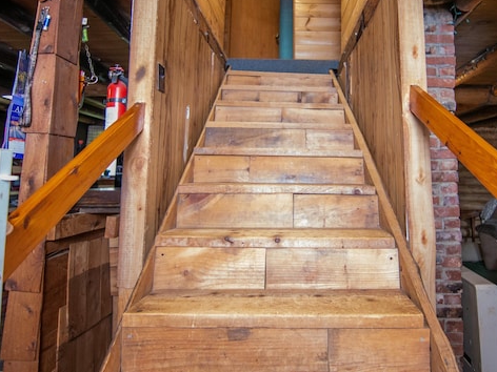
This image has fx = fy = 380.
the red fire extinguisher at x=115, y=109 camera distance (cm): 173.0
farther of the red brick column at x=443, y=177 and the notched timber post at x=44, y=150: red brick column
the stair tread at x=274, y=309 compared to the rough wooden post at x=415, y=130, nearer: stair tread
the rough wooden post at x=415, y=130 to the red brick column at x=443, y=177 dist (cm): 60.1
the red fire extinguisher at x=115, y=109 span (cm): 54.5
